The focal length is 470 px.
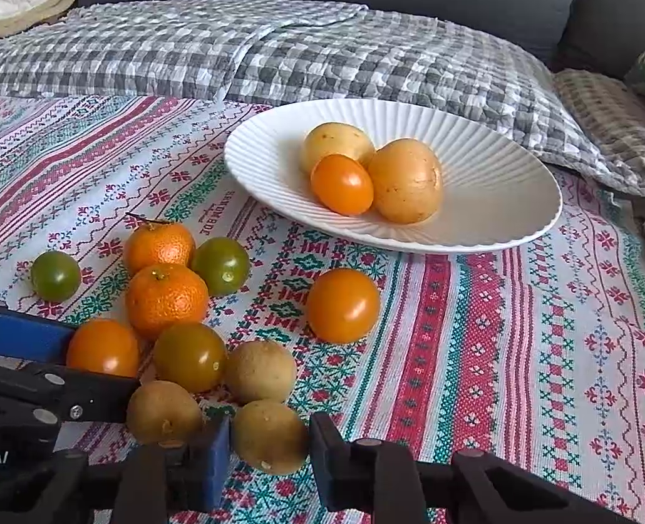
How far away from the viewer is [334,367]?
198 mm

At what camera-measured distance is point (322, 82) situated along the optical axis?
0.420 meters

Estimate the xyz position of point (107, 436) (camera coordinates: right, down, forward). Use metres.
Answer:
(-0.083, 0.067, 0.159)

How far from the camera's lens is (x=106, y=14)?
0.825 m

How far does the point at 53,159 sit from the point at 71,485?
34.9 centimetres

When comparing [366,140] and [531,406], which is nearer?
[531,406]

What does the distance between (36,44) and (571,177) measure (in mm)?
690

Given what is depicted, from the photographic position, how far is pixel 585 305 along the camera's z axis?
24.5 cm

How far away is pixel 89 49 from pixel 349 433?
1.788 feet

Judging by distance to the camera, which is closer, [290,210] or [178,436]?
[178,436]

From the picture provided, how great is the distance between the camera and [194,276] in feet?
0.661

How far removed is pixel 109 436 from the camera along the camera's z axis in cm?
15.9

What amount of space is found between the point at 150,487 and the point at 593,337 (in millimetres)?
221

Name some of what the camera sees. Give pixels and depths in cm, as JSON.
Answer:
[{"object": "small brown fruit", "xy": [270, 436], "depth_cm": 13.1}, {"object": "white plate", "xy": [505, 191], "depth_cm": 29.0}]

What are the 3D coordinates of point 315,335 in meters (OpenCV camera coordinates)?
(-0.003, 0.034, 0.215)

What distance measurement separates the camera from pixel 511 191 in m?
0.285

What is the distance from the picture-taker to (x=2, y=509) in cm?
5.8

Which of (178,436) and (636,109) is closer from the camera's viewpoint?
(178,436)
